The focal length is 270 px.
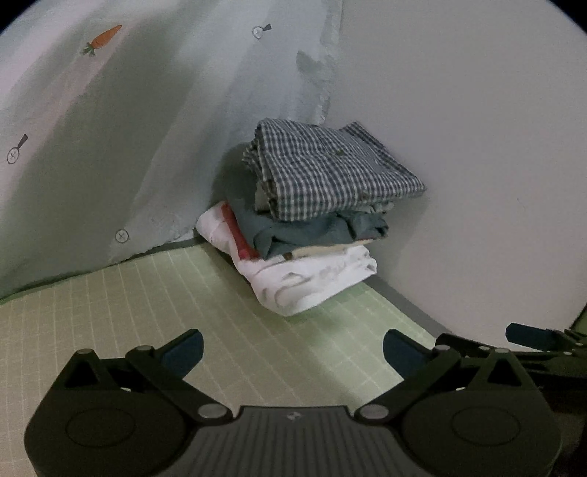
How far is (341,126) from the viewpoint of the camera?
552 millimetres

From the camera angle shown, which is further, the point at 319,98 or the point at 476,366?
the point at 319,98

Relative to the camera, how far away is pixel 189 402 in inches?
2.45

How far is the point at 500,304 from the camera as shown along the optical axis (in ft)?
1.22

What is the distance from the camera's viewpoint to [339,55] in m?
0.48

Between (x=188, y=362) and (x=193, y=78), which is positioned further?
(x=193, y=78)

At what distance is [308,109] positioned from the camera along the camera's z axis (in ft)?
1.76

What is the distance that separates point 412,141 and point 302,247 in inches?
11.52

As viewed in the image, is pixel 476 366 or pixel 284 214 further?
pixel 284 214

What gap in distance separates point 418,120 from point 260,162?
30.0cm

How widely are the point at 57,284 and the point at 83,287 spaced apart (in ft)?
0.24

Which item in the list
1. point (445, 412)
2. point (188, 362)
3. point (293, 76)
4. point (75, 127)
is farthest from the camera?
point (293, 76)

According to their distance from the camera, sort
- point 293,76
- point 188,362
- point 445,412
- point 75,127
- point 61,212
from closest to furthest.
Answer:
point 445,412
point 188,362
point 75,127
point 61,212
point 293,76

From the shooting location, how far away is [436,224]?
443mm

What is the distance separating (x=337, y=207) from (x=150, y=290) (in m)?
0.37

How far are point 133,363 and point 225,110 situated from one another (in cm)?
48.5

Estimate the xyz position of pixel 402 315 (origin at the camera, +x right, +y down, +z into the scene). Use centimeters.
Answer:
(21.8, 9.9, 51.4)

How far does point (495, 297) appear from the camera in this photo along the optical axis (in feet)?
1.24

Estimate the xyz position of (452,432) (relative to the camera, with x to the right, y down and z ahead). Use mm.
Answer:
(36, 38, 46)

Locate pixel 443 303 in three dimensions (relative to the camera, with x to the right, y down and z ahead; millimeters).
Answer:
(284, 73, 464)

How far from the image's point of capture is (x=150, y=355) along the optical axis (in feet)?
0.29

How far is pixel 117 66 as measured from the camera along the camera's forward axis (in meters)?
0.27

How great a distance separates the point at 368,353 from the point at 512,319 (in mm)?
266
